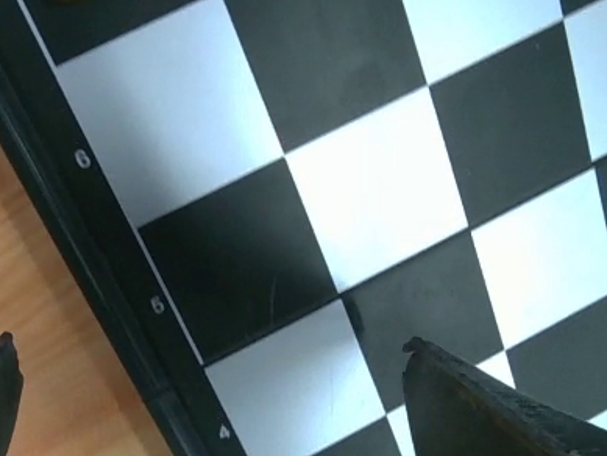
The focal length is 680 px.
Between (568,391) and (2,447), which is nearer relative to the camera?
(2,447)

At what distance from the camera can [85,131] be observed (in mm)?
147

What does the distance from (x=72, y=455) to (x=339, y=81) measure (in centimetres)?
11.6

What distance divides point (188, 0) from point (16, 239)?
66 mm

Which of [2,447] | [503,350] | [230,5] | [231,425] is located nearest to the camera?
[2,447]

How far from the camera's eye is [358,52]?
6.46 inches

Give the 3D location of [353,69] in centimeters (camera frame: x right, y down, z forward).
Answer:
(1.1, -3.7, 16.5)

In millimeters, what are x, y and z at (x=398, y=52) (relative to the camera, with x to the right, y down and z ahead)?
(22, -41, 167)

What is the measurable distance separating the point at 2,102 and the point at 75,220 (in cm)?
3.0

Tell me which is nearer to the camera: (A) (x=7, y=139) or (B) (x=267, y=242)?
(A) (x=7, y=139)

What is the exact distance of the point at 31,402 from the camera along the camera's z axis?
160 mm

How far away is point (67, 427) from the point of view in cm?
16.5

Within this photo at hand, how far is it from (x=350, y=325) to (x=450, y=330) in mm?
30

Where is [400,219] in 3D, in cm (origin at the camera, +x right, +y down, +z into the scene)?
(2.4, -0.2, 17.8)

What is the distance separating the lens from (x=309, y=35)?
15.9cm

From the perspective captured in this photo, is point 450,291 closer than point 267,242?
No

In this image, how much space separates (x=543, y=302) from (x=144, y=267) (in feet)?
0.371

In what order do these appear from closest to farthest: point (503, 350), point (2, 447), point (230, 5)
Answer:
point (2, 447), point (230, 5), point (503, 350)

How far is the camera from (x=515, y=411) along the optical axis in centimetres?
10.6

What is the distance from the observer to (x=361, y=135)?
0.169 meters

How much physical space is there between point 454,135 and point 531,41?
29mm

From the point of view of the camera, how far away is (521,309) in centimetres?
19.7

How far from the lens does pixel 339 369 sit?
184mm
